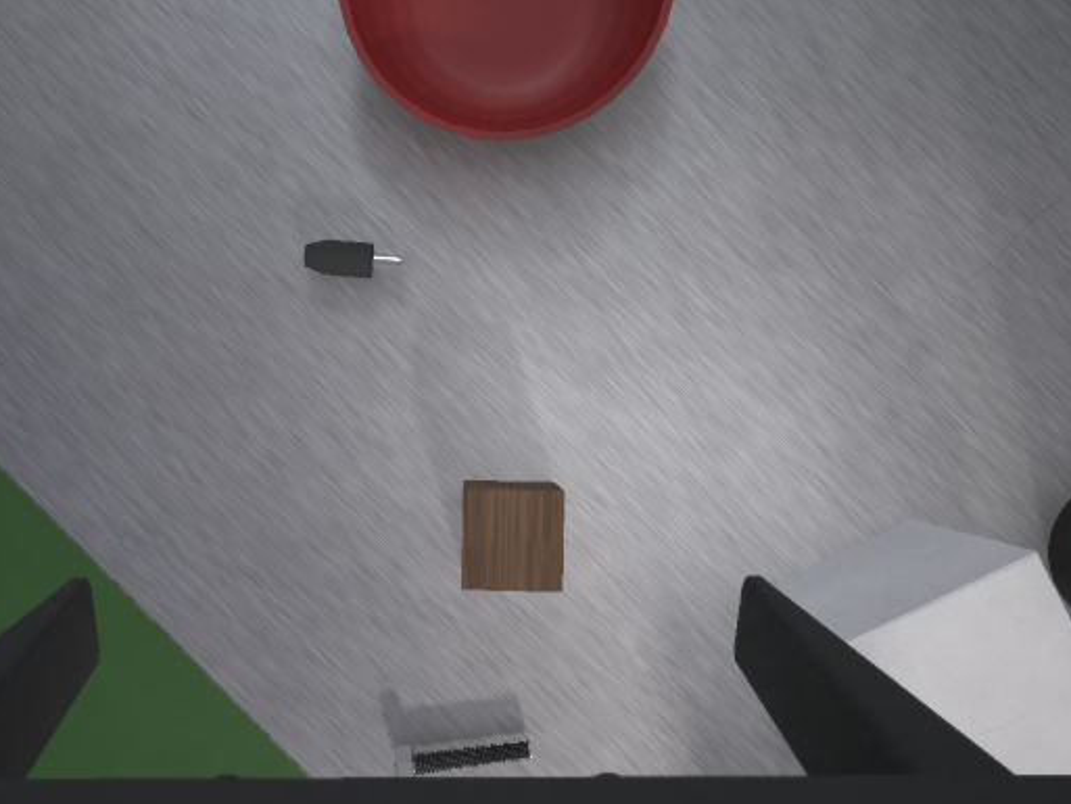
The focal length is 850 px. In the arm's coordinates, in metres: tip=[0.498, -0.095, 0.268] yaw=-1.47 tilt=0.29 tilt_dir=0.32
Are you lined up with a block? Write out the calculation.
Block: pixel (512, 535)
Going straight down, the gripper lands at: (447, 498)
Gap right in the picture ≈ 0.022 m
Gap up in the picture ≈ -0.008 m
Picture right, in the arm's axes = (cos(yaw), sin(yaw)) = (cos(-1.47), sin(-1.47)) = (0.101, -0.995)
Picture up, in the arm's axes = (-sin(yaw), cos(yaw)) = (0.995, 0.101)
Move = gap right * picture right + gap up * picture up = 0.022 * (0.101, -0.995) + (-0.008) * (0.995, 0.101) = (-0.006, -0.023) m
New position = tip + move = (0.498, -0.095) + (-0.006, -0.023) = (0.492, -0.118) m
Length of the move = sqrt((-0.006)^2 + (-0.023)^2) = 0.024 m
Lined up (within 0.02 m)? 0.024 >= 0.02, so no
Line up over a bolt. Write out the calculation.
Bolt: pixel (456, 757)
Going straight down, the gripper lands at: (447, 498)
Gap right in the picture ≈ 0.004 m
Gap up in the picture ≈ -0.091 m
Picture right, in the arm's axes = (cos(yaw), sin(yaw)) = (cos(-1.47), sin(-1.47)) = (0.101, -0.995)
Picture up, in the arm's axes = (-sin(yaw), cos(yaw)) = (0.995, 0.101)
Move = gap right * picture right + gap up * picture up = 0.004 * (0.101, -0.995) + (-0.091) * (0.995, 0.101) = (-0.090, -0.013) m
New position = tip + move = (0.498, -0.095) + (-0.090, -0.013) = (0.408, -0.108) m
Length of the move = sqrt((-0.090)^2 + (-0.013)^2) = 0.091 m
Already lined up (within 0.02 m)? 0.091 >= 0.02, so no
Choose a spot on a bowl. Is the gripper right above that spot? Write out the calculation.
Bowl: pixel (506, 21)
Going straight down, the gripper lands at: (447, 498)
Gap right in the picture ≈ 0.020 m
Gap up in the picture ≈ 0.169 m
Picture right, in the arm's axes = (cos(yaw), sin(yaw)) = (cos(-1.47), sin(-1.47)) = (0.101, -0.995)
Picture up, in the arm's axes = (-sin(yaw), cos(yaw)) = (0.995, 0.101)
Move = gap right * picture right + gap up * picture up = 0.020 * (0.101, -0.995) + 0.169 * (0.995, 0.101) = (0.170, -0.003) m
New position = tip + move = (0.498, -0.095) + (0.170, -0.003) = (0.668, -0.098) m
Length of the move = sqrt(0.170^2 + (-0.003)^2) = 0.170 m
Lined up (within 0.02 m)? 0.170 >= 0.02, so no
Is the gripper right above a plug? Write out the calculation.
Plug: pixel (349, 259)
Going straight down, the gripper lands at: (447, 498)
Gap right in the picture ≈ -0.034 m
Gap up in the picture ≈ 0.085 m
Picture right, in the arm's axes = (cos(yaw), sin(yaw)) = (cos(-1.47), sin(-1.47)) = (0.101, -0.995)
Picture up, in the arm's axes = (-sin(yaw), cos(yaw)) = (0.995, 0.101)
Move = gap right * picture right + gap up * picture up = -0.034 * (0.101, -0.995) + 0.085 * (0.995, 0.101) = (0.081, 0.042) m
New position = tip + move = (0.498, -0.095) + (0.081, 0.042) = (0.579, -0.053) m
Length of the move = sqrt(0.081^2 + 0.042^2) = 0.091 m
Lined up (within 0.02 m)? 0.091 >= 0.02, so no
